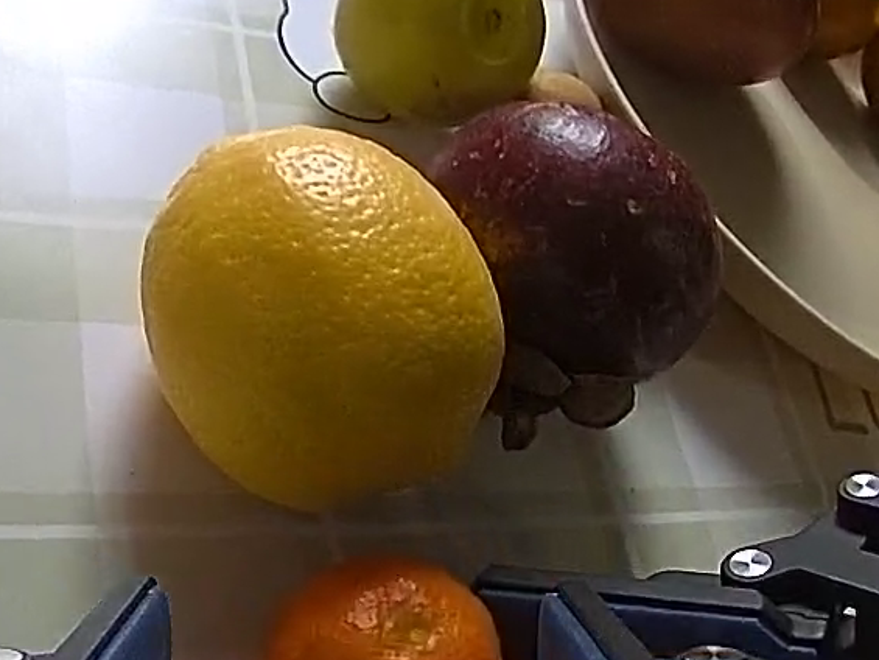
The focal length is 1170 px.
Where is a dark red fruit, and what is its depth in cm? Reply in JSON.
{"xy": [591, 224], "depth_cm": 20.0}
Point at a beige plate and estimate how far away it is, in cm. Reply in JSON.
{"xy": [834, 252], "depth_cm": 31.5}
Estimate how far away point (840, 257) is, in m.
0.314
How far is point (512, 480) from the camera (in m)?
0.229
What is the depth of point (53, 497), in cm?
18.8
